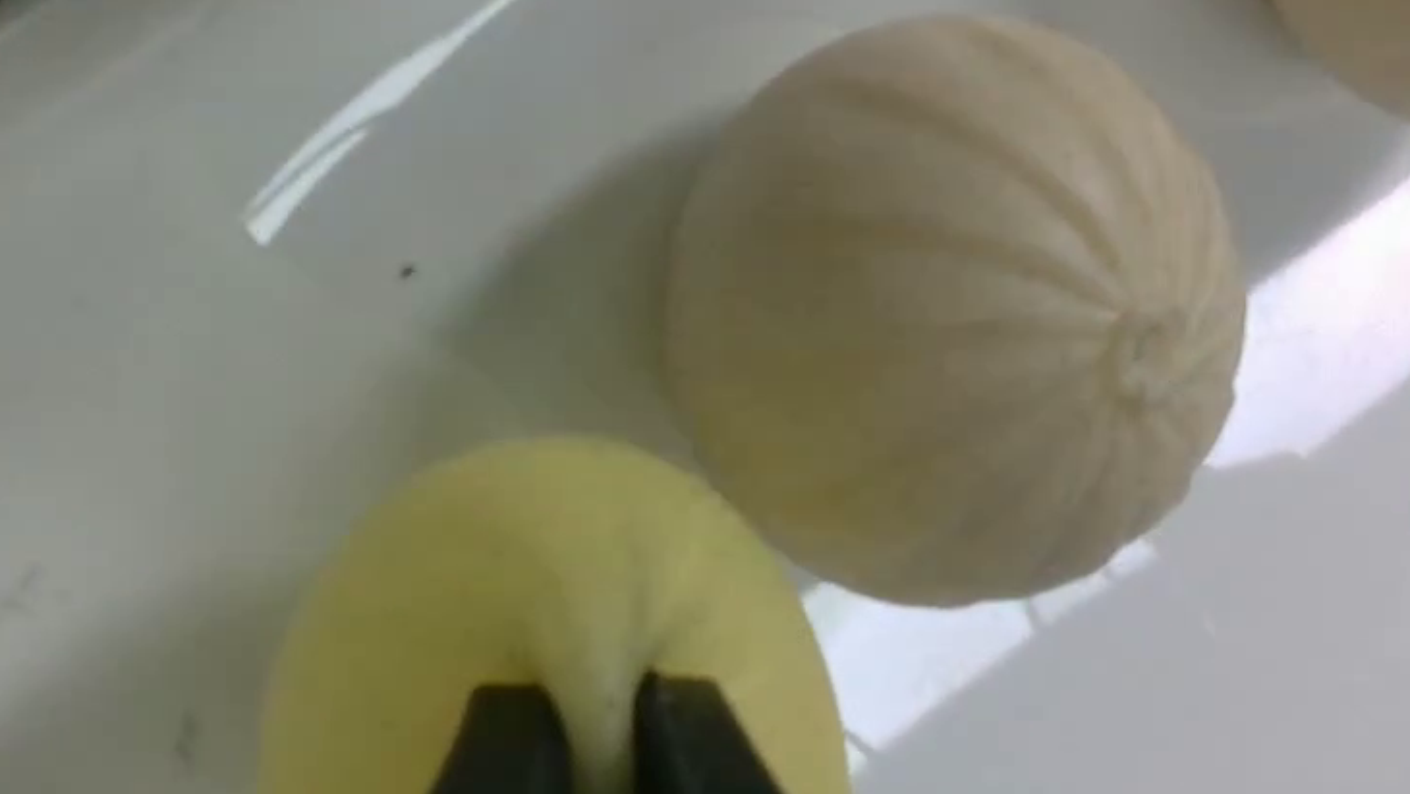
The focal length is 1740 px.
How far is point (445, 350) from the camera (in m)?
0.16
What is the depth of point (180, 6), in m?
0.13
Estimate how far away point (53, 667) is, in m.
0.15
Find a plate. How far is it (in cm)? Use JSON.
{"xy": [207, 250], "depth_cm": 14.4}
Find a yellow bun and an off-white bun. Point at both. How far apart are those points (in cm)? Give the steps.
Yellow bun: pixel (559, 568), depth ≈ 11.0 cm
Off-white bun: pixel (955, 279), depth ≈ 13.2 cm
Offset across the image ≈ 3.6 cm
Depth offset = 13.2 - 11.0 = 2.2 cm
Straight-line distance = sqrt(offset across the image^2 + depth offset^2) = sqrt(3.6^2 + 2.2^2) = 4.2 cm
